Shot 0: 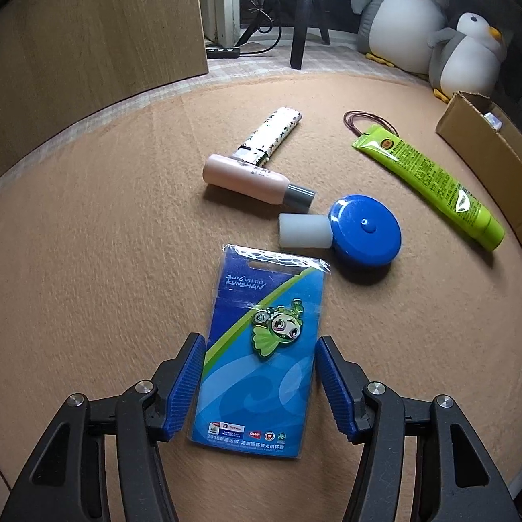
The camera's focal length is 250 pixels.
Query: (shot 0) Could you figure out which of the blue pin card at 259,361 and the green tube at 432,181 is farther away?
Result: The green tube is further.
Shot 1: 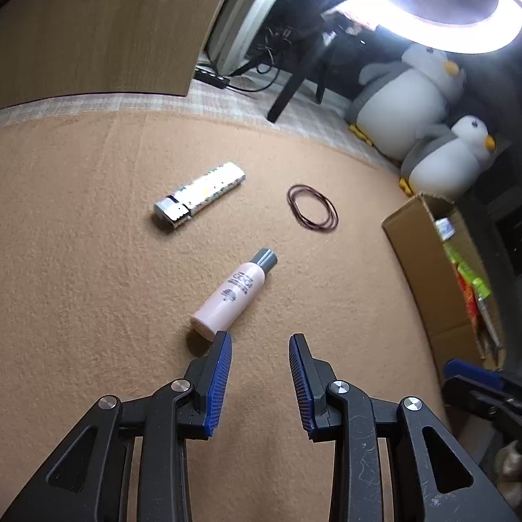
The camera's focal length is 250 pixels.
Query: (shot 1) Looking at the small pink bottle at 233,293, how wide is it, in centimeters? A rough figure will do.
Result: The small pink bottle at 233,293: about 2 cm.
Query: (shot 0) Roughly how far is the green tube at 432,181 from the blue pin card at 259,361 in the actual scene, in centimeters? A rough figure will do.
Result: Approximately 19 cm.
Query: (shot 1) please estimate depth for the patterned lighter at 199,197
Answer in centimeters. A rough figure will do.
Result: The camera is 17 cm from the patterned lighter at 199,197.
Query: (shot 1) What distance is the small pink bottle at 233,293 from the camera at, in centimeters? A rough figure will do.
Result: About 14 cm from the camera.
